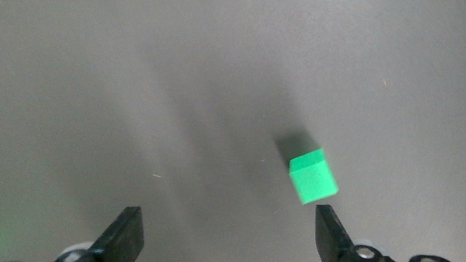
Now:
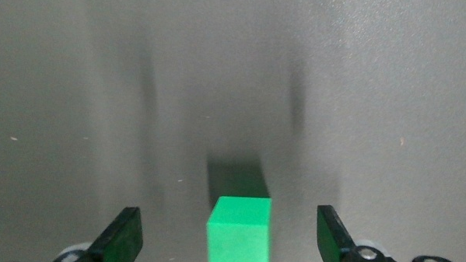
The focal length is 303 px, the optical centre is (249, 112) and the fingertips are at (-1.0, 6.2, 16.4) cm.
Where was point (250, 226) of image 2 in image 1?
[315, 165]
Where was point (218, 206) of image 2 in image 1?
[291, 164]
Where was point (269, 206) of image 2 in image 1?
[322, 152]
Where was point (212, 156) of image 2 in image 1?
[276, 137]
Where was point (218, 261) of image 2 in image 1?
[306, 190]
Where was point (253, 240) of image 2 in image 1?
[320, 173]
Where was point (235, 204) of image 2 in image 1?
[301, 159]
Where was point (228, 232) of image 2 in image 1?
[303, 173]
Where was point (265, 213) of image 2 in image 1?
[321, 156]
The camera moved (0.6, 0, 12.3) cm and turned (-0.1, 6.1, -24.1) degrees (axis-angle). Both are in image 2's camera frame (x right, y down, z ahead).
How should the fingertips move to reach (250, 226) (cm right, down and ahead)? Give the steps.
Match in image 1: (315, 165)
Lens distortion: small
Without the rotation = (315, 165) rotated by (0.1, -6.1, 24.1) degrees = (256, 179)
Parallax in y = 179 − 226 = -47 px
Pixels from centre = 179 − 112 = 67 px
Depth = (focal length × move down − pixels from centre × move ahead) / parallax = (303 × 0 − 67 × 12.3) / (-47) = (0 − 824.1) / (-47) = -824.1 / (-47) = 17.5 cm
Right of the camera = (x − centre x) × depth / focal length = (250 − 249) × 17.5 / 303 = 0.1 cm
Down from the camera = (y − centre y) × depth / focal length = (226 − 112) × 17.5 / 303 = 6.6 cm
Offset = (right, down, depth) − fingertips = (0.1, 6.6, 17.5) − (-1.0, 6.2, 16.4) = (1.1, 0.4, 1.1) cm
If I closed now, would that point be between the fingertips? maybe
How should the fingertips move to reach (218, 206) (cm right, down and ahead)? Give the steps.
Match in image 1: (291, 164)
Lens distortion: small
Without the rotation = (291, 164) rotated by (0.1, -6.1, 24.1) degrees = (235, 169)
Parallax in y = 169 − 206 = -37 px
Pixels from centre = 169 − 112 = 57 px
Depth = (focal length × move down − pixels from centre × move ahead) / parallax = (303 × 0 − 57 × 12.3) / (-37) = (0 − 701.1) / (-37) = -701.1 / (-37) = 18.9 cm
Right of the camera = (x − centre x) × depth / focal length = (218 − 249) × 18.9 / 303 = -1.9 cm
Down from the camera = (y − centre y) × depth / focal length = (206 − 112) × 18.9 / 303 = 5.9 cm
Offset = (right, down, depth) − fingertips = (-1.9, 5.9, 18.9) − (-1.0, 6.2, 16.4) = (-0.9, -0.3, 2.5) cm
If I closed now, would that point be between the fingertips? no
